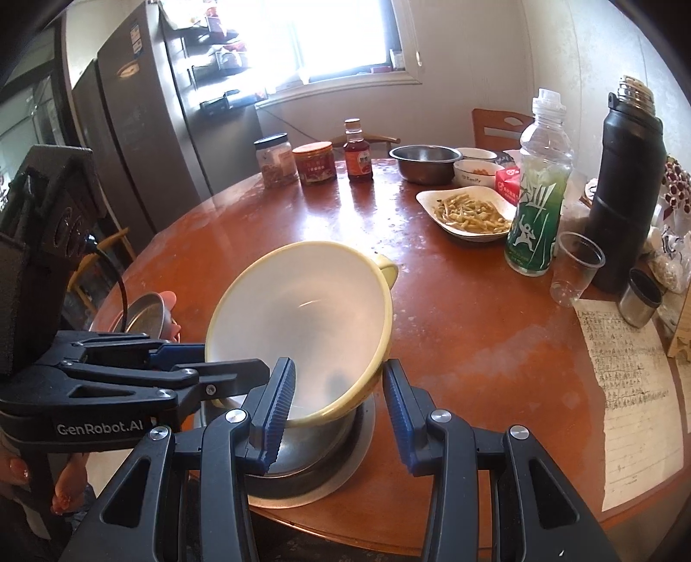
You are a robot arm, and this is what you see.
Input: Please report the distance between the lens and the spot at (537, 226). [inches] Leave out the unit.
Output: 9.5
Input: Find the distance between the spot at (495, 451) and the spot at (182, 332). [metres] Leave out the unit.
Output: 0.373
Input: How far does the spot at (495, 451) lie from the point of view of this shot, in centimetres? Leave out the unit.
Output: 6.2
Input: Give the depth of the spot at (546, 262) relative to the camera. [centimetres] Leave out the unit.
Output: 26.3
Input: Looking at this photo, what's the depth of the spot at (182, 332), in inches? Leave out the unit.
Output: 12.6
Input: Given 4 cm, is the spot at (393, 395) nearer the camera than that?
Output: no
